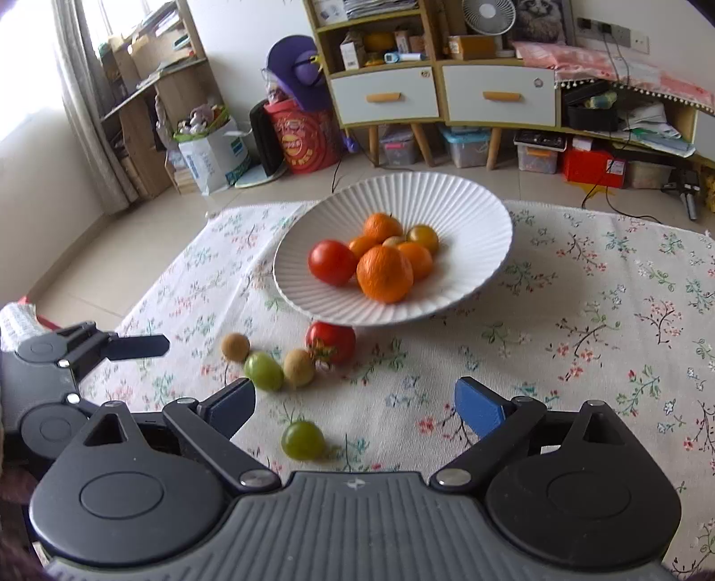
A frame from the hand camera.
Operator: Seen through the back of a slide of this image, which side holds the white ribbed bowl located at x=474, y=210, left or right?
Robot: left
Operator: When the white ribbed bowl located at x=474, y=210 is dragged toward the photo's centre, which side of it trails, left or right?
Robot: right
